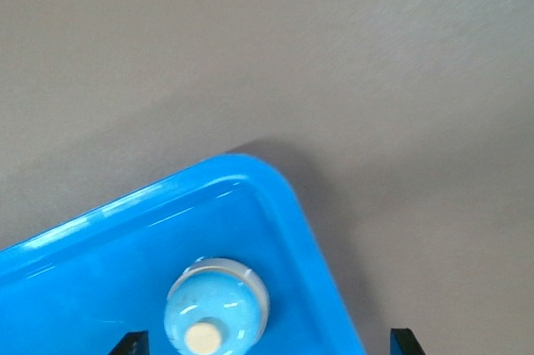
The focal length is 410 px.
I'm wondering whether the bell @ (217, 311) is less wide than 30 millimeters. Nope.
